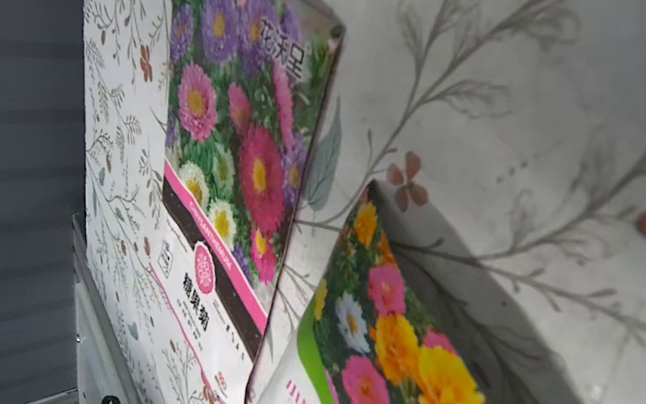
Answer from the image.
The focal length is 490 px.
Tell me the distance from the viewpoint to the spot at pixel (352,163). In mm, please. 137 mm
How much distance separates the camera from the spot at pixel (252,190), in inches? 7.3 in
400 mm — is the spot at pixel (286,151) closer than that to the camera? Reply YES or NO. YES
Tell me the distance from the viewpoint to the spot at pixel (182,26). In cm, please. 21.5 cm
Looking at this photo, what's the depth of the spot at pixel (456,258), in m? 0.109 m
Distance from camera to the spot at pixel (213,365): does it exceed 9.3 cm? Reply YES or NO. YES
